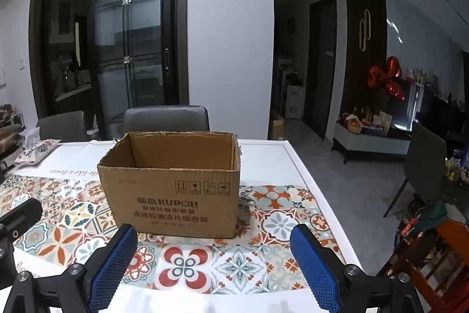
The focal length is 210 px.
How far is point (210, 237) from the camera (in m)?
0.368
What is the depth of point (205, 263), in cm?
32.4
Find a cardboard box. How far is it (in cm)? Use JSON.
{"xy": [170, 184], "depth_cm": 30.7}
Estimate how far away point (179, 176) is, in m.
0.300
